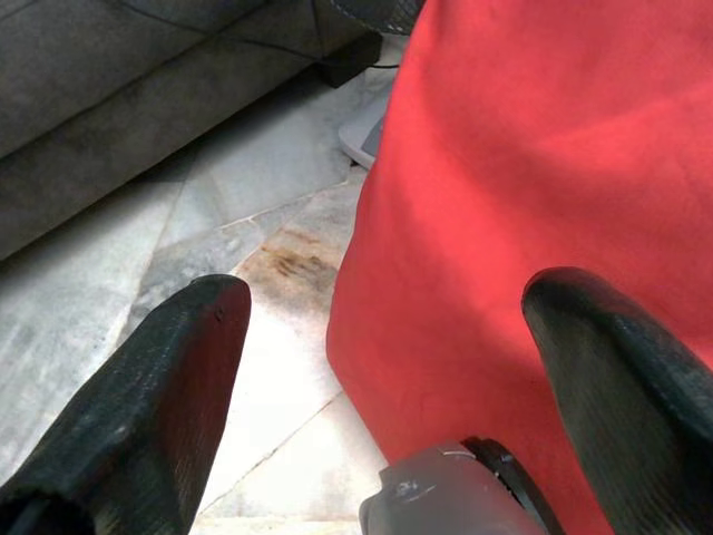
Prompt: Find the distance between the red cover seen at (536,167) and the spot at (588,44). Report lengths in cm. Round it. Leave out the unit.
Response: 6

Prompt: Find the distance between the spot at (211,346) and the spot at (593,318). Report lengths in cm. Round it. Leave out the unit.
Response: 6

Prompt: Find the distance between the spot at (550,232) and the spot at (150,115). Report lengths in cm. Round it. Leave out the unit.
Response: 55

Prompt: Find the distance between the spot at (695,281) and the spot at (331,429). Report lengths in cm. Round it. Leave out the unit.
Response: 39

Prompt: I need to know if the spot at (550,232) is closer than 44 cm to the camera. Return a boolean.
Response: true

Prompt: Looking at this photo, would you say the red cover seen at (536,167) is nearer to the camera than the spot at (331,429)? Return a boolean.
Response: true

